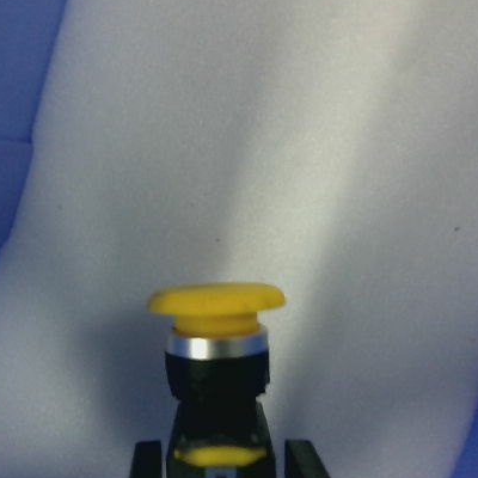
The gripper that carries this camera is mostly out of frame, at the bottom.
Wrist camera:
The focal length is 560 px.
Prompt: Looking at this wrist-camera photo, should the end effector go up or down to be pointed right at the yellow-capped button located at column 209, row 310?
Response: Up.

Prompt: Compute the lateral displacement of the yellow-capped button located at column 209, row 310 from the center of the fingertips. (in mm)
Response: Left by 5 mm.

